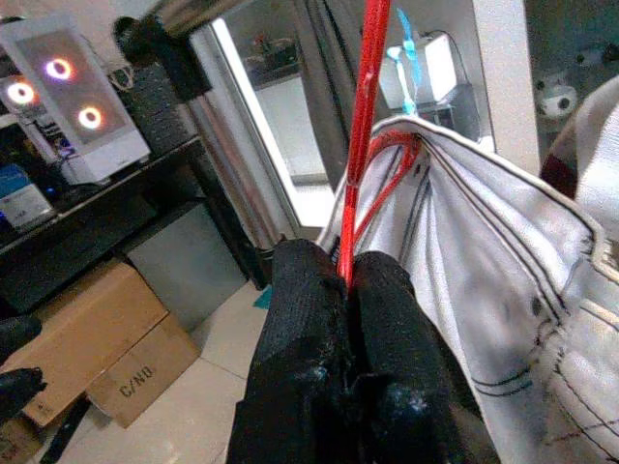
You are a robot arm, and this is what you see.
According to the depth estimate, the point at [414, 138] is 5.6 inches from the camera.
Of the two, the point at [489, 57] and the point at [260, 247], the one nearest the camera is the point at [260, 247].
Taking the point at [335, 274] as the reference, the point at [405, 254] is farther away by 2.9 inches.
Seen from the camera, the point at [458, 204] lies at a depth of 5.2 inches.
